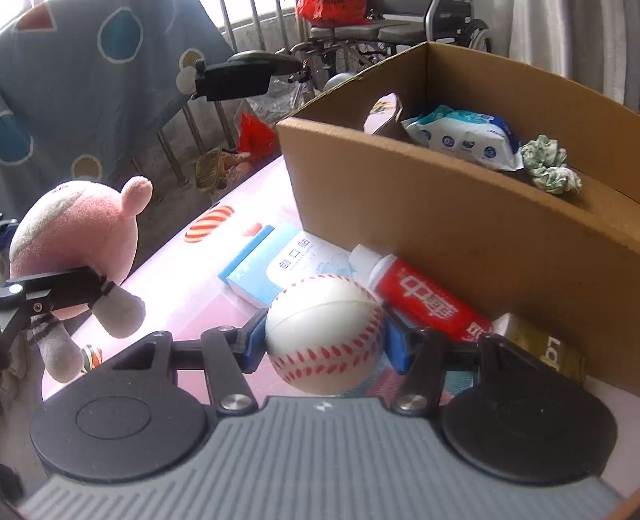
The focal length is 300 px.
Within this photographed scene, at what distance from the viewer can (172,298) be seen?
253 mm

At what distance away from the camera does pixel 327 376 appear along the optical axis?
0.11 metres

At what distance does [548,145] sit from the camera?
259mm

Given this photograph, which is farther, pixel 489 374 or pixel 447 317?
pixel 447 317

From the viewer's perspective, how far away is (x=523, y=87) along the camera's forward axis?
262 mm

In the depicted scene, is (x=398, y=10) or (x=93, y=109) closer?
(x=93, y=109)

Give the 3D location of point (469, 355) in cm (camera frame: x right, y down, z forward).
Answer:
(4.8, 3.6, 8.5)

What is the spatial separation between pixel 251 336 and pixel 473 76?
1.261ft

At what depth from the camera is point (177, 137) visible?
125.6 cm

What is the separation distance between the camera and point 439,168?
0.380ft

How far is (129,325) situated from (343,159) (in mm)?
149

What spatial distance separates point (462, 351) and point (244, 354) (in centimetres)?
7.5

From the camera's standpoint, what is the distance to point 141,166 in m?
1.14

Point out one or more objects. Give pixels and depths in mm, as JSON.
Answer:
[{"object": "red tube", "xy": [424, 298], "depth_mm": 178}, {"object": "gold packet", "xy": [548, 348], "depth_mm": 130}, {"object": "light blue flat packet", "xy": [280, 260], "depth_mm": 228}, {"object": "big cardboard box", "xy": [460, 224], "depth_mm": 131}]

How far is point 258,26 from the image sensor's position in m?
1.17

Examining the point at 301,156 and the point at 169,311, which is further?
the point at 169,311

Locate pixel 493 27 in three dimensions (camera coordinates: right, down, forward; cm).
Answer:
(65.7, -84.5, 76.4)
